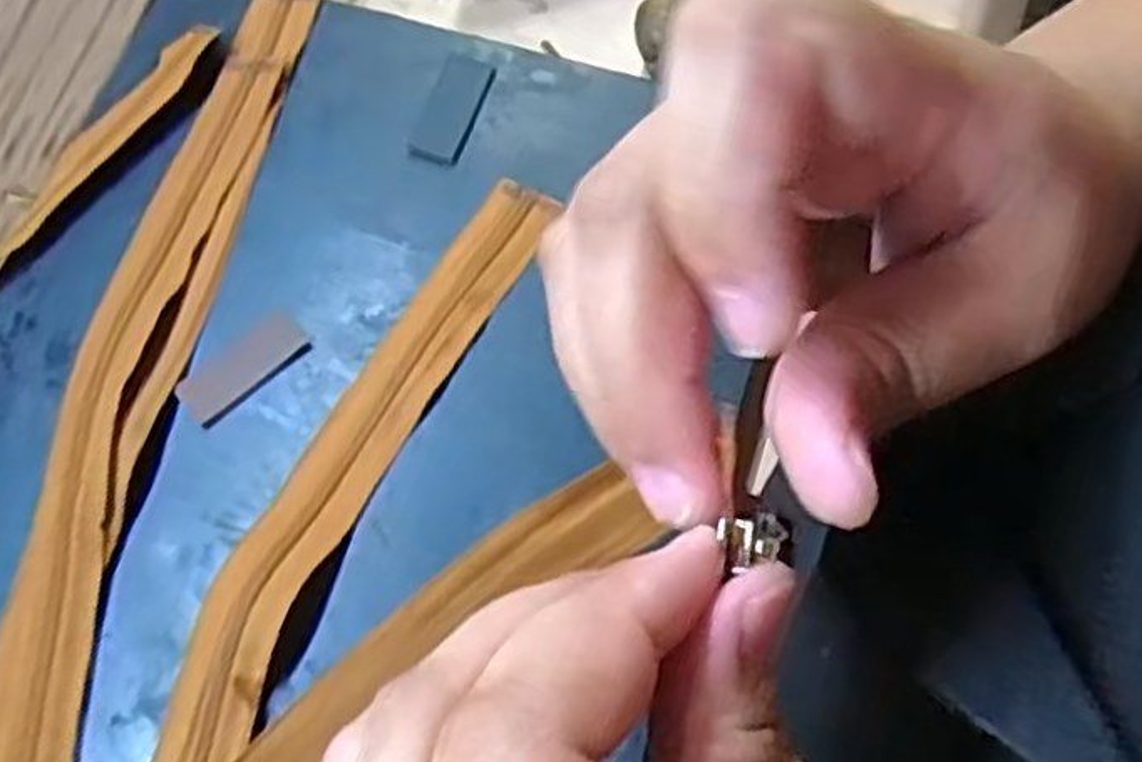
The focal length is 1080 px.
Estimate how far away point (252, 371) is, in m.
0.405
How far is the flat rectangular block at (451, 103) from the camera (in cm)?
45.0
